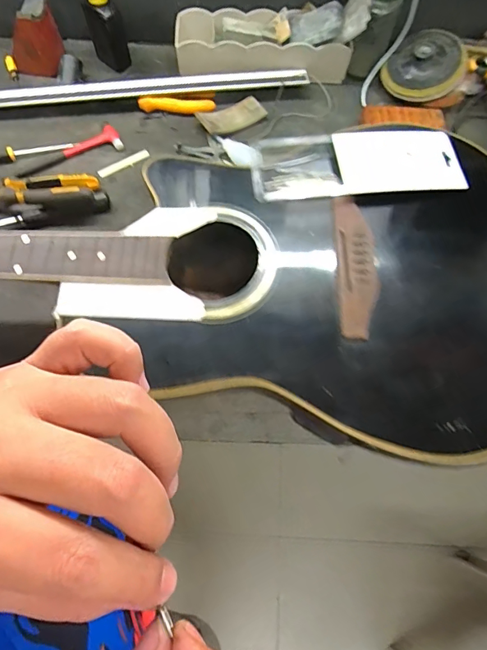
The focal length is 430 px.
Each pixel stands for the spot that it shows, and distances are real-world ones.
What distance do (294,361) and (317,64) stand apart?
51.6 centimetres

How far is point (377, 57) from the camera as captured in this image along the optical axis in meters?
0.677

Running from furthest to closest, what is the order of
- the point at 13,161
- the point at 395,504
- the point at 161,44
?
the point at 395,504
the point at 161,44
the point at 13,161

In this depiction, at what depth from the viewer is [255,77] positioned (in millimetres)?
673

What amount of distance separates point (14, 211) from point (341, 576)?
3.488ft

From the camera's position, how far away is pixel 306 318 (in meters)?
0.422

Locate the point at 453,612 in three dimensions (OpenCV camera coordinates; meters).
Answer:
(0.518, 0.708, 1.059)

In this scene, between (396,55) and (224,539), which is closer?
(396,55)

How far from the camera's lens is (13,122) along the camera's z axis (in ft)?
2.195

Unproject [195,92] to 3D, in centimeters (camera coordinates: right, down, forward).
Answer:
(-7.5, -36.3, 67.2)

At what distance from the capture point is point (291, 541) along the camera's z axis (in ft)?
3.633

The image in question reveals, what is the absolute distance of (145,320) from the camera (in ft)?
1.406

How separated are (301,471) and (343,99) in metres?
0.898

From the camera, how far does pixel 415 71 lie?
64.6 centimetres

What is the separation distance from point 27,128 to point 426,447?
707mm

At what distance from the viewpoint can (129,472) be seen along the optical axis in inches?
5.27

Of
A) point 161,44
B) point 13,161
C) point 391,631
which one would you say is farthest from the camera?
point 391,631

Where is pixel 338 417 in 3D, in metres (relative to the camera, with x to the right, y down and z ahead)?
(0.087, 0.085, 0.397)

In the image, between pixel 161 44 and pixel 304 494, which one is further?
pixel 304 494

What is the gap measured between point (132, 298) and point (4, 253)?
14.6 centimetres

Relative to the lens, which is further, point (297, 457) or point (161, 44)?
point (297, 457)

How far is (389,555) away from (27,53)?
129.1 cm

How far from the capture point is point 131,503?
13.2 centimetres
